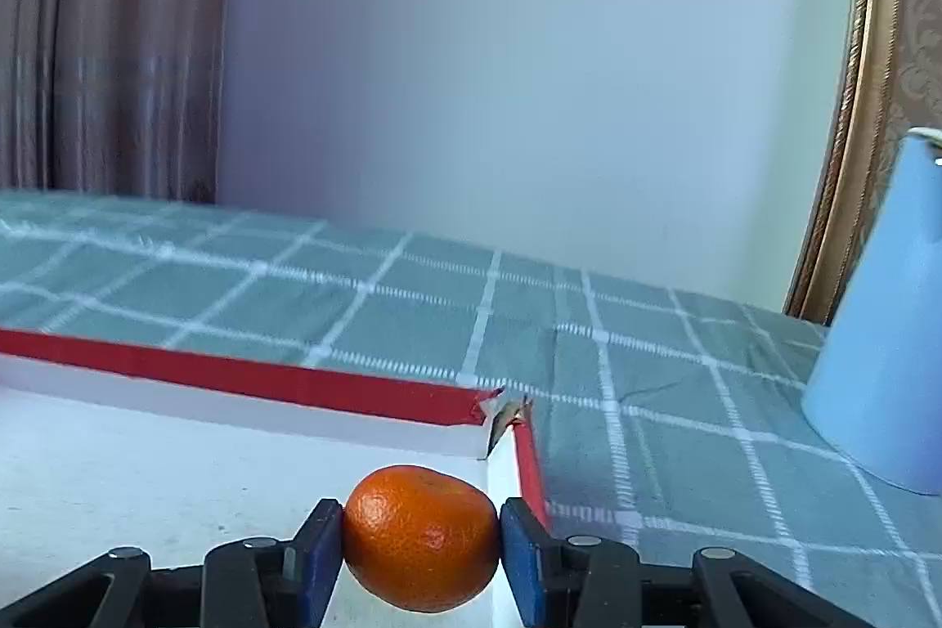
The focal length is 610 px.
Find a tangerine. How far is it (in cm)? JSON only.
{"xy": [420, 536], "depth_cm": 12.4}
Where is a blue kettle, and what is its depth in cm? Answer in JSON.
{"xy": [911, 365], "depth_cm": 29.9}
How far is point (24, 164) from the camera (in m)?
0.840
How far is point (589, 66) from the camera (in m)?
0.918
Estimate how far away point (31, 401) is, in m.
0.274
